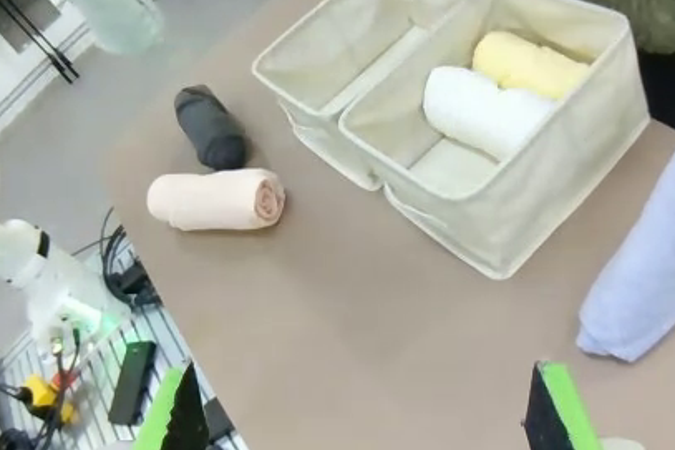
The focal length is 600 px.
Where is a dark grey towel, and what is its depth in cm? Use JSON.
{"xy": [213, 130], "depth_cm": 89.0}
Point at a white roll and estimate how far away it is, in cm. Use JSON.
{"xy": [468, 108], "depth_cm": 68.0}
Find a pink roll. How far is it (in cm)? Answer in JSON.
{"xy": [228, 200], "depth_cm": 78.2}
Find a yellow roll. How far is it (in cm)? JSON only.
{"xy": [519, 63], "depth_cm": 68.0}
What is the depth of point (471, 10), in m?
0.697
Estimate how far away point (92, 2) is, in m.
0.645
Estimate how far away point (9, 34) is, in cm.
366.9
